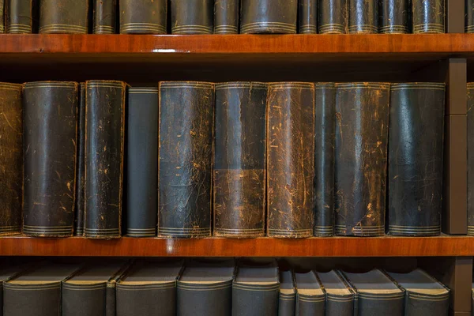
[request] Figure out the length of the old book located at [104, 157]. Tell me briefly.
[reply] Somewhere around 9.8 in.
[request] If I'm looking through this camera, how far away is the old book located at [104, 157]? Tell me briefly.
[reply] The camera is 41.7 in from the old book located at [104, 157].
[request] how wide the old book located at [104, 157] is? Tell me briefly.
[reply] Approximately 2.3 in.
